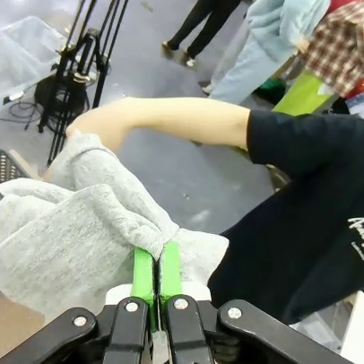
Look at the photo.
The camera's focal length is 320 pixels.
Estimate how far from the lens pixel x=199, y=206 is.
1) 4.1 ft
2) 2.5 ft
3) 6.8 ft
3
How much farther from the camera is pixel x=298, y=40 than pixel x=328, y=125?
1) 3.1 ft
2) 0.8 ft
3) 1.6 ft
1
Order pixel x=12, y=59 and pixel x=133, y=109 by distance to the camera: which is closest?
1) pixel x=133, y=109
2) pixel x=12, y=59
1
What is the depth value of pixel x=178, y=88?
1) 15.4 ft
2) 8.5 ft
2
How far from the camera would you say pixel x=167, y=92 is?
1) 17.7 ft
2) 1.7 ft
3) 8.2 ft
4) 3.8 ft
3
